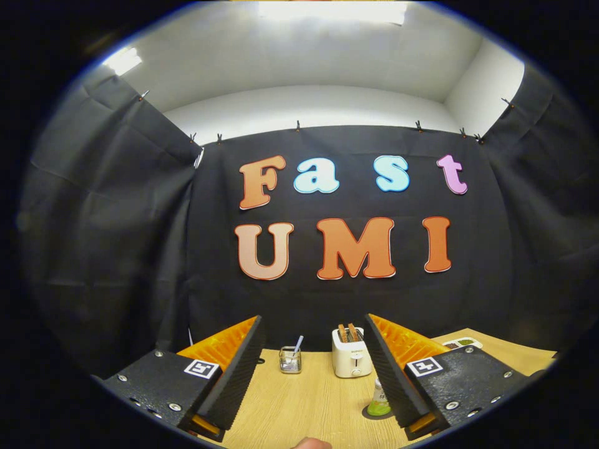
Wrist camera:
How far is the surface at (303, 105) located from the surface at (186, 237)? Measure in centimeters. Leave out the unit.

180.9

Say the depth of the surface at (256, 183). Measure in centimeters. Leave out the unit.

98.3

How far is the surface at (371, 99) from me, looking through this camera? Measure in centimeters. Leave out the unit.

176.7

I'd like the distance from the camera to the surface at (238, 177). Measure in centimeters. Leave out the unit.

101.3

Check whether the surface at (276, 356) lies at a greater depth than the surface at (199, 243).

No

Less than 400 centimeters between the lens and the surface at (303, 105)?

Yes

